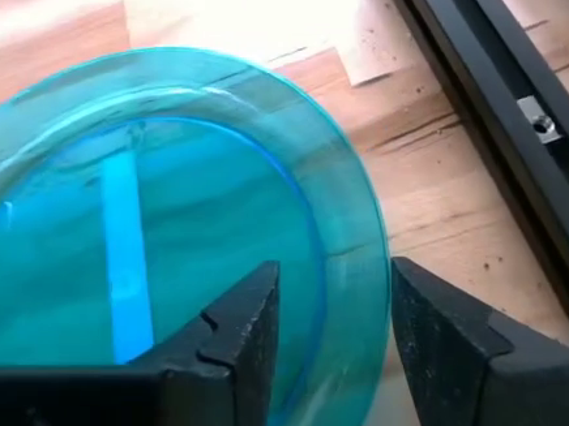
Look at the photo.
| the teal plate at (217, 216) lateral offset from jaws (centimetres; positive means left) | 4 |
